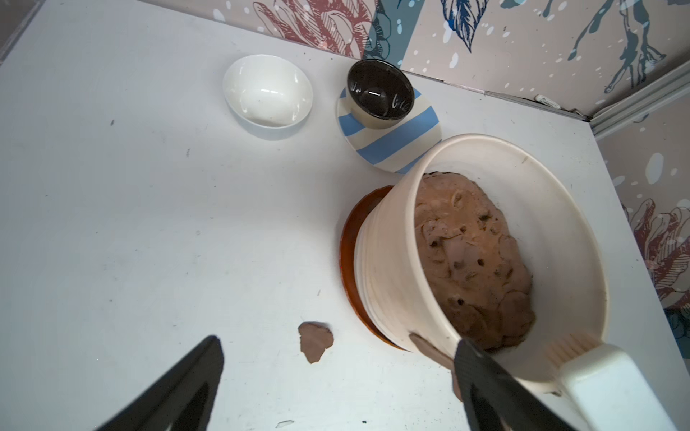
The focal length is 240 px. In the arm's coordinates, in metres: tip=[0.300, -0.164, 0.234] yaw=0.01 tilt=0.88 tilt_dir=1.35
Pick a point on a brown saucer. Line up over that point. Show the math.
Brown saucer: at (350, 238)
Where the gripper would land: (292, 325)
Error right in the image ≈ 0.071 m
Error up in the image ≈ 0.102 m
Image right, in the arm's axes = (cos(yaw), sin(yaw)) = (cos(0.01), sin(0.01)) = (1.000, 0.010)
Image up, in the arm's axes = (-sin(yaw), cos(yaw)) = (-0.010, 1.000)
Move = error right · image right + error up · image up = 0.071 · (1.000, 0.010) + 0.102 · (-0.010, 1.000) = (0.070, 0.103) m
Goal = tip + move = (0.300, -0.164) + (0.070, 0.103) = (0.370, -0.061) m
Distance to move = √(0.070² + 0.103²) = 0.125 m
Lined up already (within 0.02 m)? 0.125 ≥ 0.02, so no
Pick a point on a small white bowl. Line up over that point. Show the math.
Small white bowl: at (267, 87)
Where the gripper would land: (292, 325)
Error right in the image ≈ -0.062 m
Error up in the image ≈ 0.311 m
Image right, in the arm's axes = (cos(yaw), sin(yaw)) = (cos(0.01), sin(0.01)) = (1.000, 0.010)
Image up, in the arm's axes = (-sin(yaw), cos(yaw)) = (-0.010, 1.000)
Move = error right · image right + error up · image up = -0.062 · (1.000, 0.010) + 0.311 · (-0.010, 1.000) = (-0.065, 0.310) m
Goal = tip + move = (0.300, -0.164) + (-0.065, 0.310) = (0.235, 0.146) m
Distance to move = √((-0.065)² + 0.310²) = 0.317 m
Lined up already (within 0.02 m)? 0.317 ≥ 0.02, so no
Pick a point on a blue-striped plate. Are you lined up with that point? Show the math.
Blue-striped plate: at (394, 147)
Where the gripper would land: (292, 325)
Error right in the image ≈ 0.157 m
Error up in the image ≈ 0.266 m
Image right, in the arm's axes = (cos(yaw), sin(yaw)) = (cos(0.01), sin(0.01)) = (1.000, 0.010)
Image up, in the arm's axes = (-sin(yaw), cos(yaw)) = (-0.010, 1.000)
Move = error right · image right + error up · image up = 0.157 · (1.000, 0.010) + 0.266 · (-0.010, 1.000) = (0.154, 0.268) m
Goal = tip + move = (0.300, -0.164) + (0.154, 0.268) = (0.454, 0.104) m
Distance to move = √(0.154² + 0.268²) = 0.309 m
Lined up (within 0.02 m)? 0.309 ≥ 0.02, so no
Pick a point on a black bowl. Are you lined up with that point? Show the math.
Black bowl: at (379, 87)
Where the gripper would land: (292, 325)
Error right in the image ≈ 0.119 m
Error up in the image ≈ 0.349 m
Image right, in the arm's axes = (cos(yaw), sin(yaw)) = (cos(0.01), sin(0.01)) = (1.000, 0.010)
Image up, in the arm's axes = (-sin(yaw), cos(yaw)) = (-0.010, 1.000)
Move = error right · image right + error up · image up = 0.119 · (1.000, 0.010) + 0.349 · (-0.010, 1.000) = (0.116, 0.350) m
Goal = tip + move = (0.300, -0.164) + (0.116, 0.350) = (0.416, 0.186) m
Distance to move = √(0.116² + 0.350²) = 0.369 m
Lined up (within 0.02 m)? 0.369 ≥ 0.02, so no
